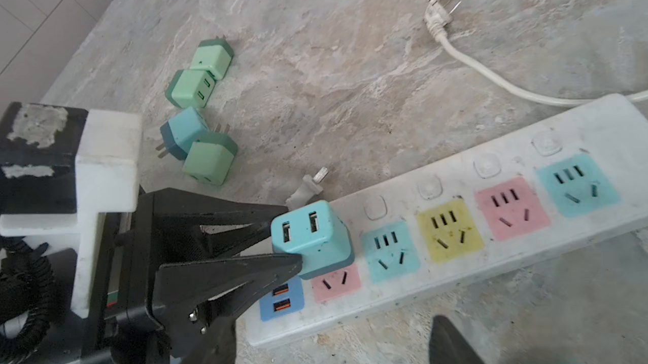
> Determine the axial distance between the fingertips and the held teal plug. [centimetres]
~9.6 centimetres
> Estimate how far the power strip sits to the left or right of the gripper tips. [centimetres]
Right 19.5 centimetres
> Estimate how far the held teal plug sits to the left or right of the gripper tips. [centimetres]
Left 1.0 centimetres
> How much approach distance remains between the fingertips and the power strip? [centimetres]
~14.5 centimetres
